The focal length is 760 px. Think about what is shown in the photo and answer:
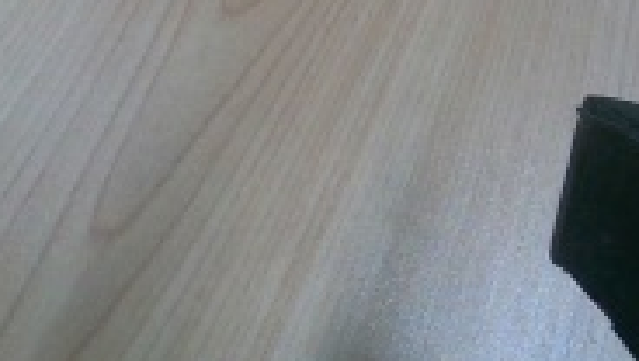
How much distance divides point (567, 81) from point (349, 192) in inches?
2.22

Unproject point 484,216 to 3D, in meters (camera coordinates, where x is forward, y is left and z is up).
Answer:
(0.149, -0.029, -0.006)

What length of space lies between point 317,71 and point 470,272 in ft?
0.161

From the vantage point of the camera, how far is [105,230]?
0.434ft

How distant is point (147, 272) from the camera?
13.0 centimetres

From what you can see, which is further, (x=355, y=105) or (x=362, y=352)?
(x=355, y=105)

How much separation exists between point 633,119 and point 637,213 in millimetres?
11

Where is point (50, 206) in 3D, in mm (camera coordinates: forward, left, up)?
(132, 49, -5)

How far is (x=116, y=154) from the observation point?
0.459 feet

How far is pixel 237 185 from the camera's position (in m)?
0.142

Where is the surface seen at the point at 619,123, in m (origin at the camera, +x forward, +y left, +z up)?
(0.092, -0.033, 0.007)

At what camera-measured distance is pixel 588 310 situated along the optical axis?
144 mm

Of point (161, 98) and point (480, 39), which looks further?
point (480, 39)

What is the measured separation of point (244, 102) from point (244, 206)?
0.023 meters

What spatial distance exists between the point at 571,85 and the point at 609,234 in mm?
81

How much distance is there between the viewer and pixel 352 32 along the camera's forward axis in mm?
165

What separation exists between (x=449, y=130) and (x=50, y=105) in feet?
0.261

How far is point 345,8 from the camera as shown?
6.63 inches

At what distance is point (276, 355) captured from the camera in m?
0.128

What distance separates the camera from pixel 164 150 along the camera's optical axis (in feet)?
0.467

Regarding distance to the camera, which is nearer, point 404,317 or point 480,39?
point 404,317
